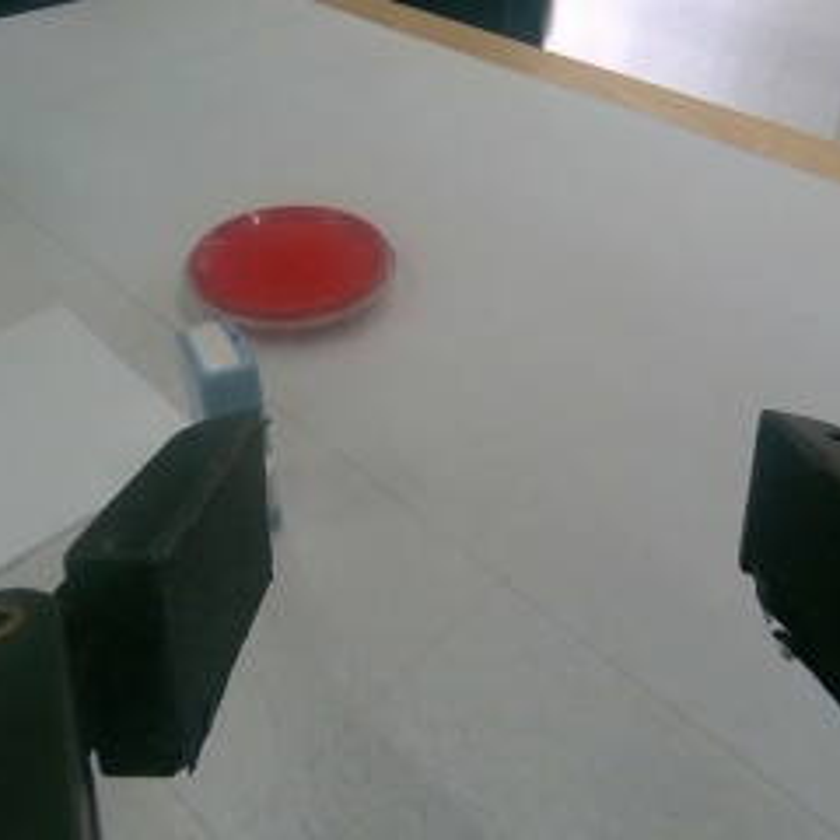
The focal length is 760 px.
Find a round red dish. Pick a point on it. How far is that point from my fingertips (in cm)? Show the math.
Where the fingertips would meet: pixel (499, 463), depth: about 11.2 cm
Round red dish: pixel (288, 267), depth: about 29.3 cm
Forward = object depth - fingertip depth = 29.3 - 11.2 = 18.1 cm
Right of the fingertips: about -6.7 cm
Down from the fingertips: about -6.4 cm
Distance = sqrt(forward^2 + right^2 + down^2) = sqrt(18.1^2 + (-6.7)^2 + (-6.4)^2) = 20.3 cm
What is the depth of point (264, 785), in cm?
16.7
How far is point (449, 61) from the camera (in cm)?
48.9
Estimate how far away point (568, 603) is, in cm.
20.2
